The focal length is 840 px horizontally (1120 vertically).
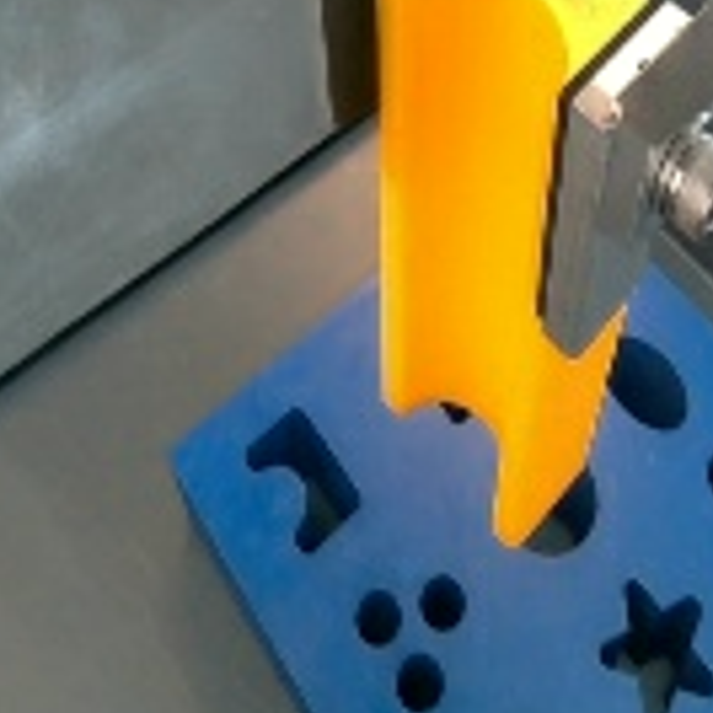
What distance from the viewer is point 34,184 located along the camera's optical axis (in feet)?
1.525

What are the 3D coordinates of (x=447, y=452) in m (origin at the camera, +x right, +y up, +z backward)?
(0.041, -0.032, -0.371)

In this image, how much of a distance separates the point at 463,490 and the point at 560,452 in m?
0.172

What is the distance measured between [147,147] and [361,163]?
0.127 m

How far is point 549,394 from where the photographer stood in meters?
0.175

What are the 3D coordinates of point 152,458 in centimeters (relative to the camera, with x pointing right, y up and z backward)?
(-10.3, -3.9, -44.0)

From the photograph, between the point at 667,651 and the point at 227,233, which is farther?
the point at 227,233

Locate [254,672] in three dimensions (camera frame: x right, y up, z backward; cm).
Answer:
(-4.5, -10.8, -38.6)

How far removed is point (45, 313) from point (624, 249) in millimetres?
398

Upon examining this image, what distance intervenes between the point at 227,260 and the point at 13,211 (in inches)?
4.50

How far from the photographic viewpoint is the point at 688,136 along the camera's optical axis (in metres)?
0.111

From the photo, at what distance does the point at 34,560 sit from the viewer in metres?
0.420

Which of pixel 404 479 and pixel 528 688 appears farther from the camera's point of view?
pixel 404 479

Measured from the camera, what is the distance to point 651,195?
117mm

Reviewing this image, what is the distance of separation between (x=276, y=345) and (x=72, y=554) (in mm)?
130

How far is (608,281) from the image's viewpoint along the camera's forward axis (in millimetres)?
131

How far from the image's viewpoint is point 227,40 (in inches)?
19.76

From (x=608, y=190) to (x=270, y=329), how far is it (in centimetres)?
36.4

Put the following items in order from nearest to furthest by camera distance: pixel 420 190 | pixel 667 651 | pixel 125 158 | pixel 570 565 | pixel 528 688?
pixel 420 190 → pixel 528 688 → pixel 570 565 → pixel 667 651 → pixel 125 158

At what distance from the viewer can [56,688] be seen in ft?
1.282

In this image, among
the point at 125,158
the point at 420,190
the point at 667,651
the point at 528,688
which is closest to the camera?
the point at 420,190

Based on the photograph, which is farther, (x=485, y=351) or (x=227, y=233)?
(x=227, y=233)

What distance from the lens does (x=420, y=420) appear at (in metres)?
0.379
